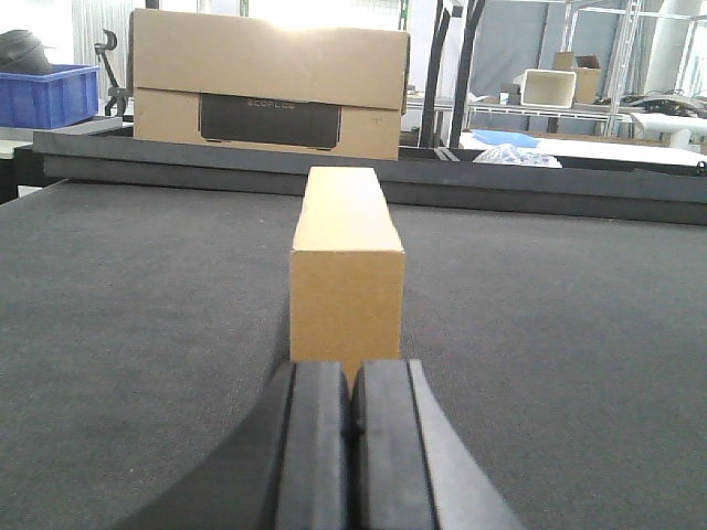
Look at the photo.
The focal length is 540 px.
Point to any package, then give the depth in cm.
[344, 266], 26 centimetres

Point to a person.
I can't find the person in this picture.

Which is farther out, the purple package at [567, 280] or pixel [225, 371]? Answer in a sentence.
I don't see the purple package anywhere in the frame.

Is pixel [295, 469] nearer to the camera than the blue crate, or the other way round? Tell me briefly.
pixel [295, 469]

